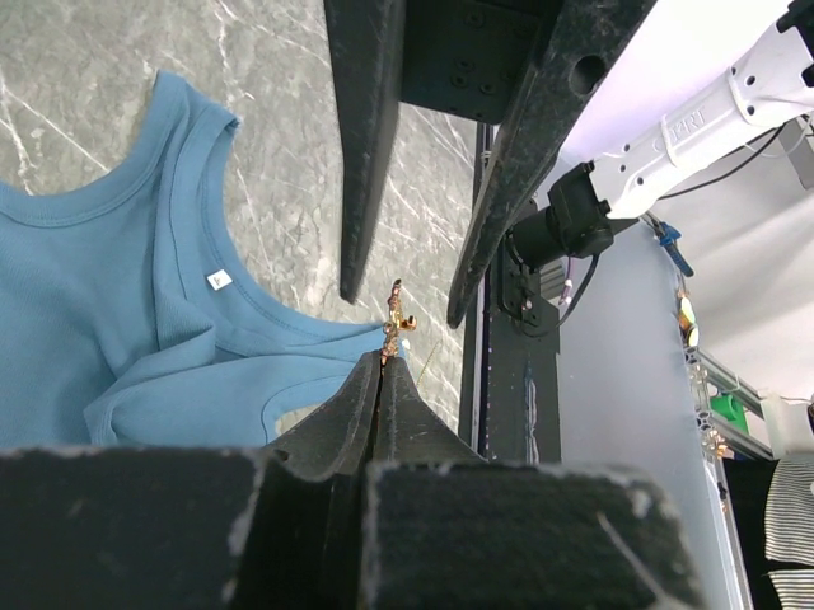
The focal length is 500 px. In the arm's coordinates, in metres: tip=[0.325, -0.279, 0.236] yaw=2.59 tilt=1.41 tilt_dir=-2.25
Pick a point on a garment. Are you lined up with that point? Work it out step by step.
Garment: at (125, 352)
Going straight down, the gripper lands at: (183, 465)
Error right in the image ~ -0.050 m
Error up in the image ~ 0.058 m
Image right, in the arm's axes = (cos(yaw), sin(yaw)) = (cos(2.59), sin(2.59)) = (-0.852, 0.524)
Image up, in the arm's axes = (-sin(yaw), cos(yaw)) = (-0.524, -0.852)
Move = error right * image right + error up * image up = -0.050 * (-0.852, 0.524) + 0.058 * (-0.524, -0.852) = (0.012, -0.076) m
Goal = tip + move = (0.325, -0.279) + (0.012, -0.076) = (0.337, -0.355) m
Distance to move = sqrt(0.012**2 + (-0.076)**2) = 0.077 m
Lined up (within 0.02 m)? 0.077 >= 0.02, so no
